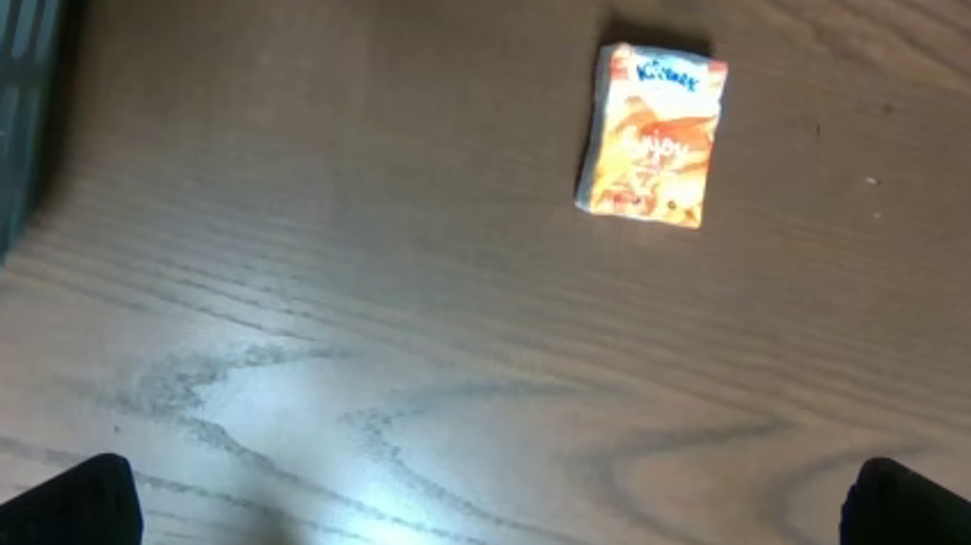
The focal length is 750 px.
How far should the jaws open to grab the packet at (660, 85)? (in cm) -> Around 5.2 cm across.
